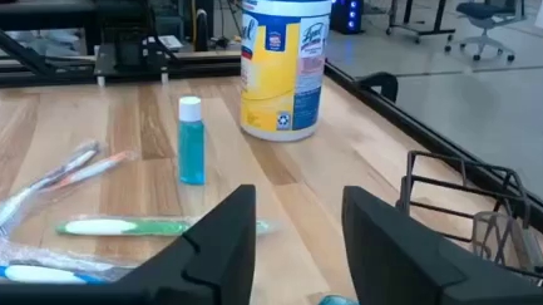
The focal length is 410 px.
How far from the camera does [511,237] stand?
251mm

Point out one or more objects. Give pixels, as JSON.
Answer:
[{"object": "toothbrushing station", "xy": [482, 217]}]

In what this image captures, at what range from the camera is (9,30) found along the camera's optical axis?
972mm

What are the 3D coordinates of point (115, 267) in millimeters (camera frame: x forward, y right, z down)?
(317, -121, 89)

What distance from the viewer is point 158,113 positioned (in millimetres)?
595

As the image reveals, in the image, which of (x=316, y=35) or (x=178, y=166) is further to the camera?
(x=316, y=35)

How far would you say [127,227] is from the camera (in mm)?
359

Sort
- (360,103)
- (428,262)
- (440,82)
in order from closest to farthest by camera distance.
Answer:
(428,262)
(360,103)
(440,82)

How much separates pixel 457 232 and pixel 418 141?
0.19m

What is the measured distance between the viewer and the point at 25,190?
40.6 centimetres

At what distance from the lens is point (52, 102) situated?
2.003ft

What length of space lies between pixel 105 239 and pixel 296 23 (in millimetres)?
301

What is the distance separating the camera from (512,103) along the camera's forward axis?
3185 mm

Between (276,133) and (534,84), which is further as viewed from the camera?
(534,84)

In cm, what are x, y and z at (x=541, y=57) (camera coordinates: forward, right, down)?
(442.0, 291.8, -103.5)

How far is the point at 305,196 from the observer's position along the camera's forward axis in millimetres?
431

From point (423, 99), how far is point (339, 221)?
3031 mm

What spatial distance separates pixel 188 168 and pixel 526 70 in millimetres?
4445
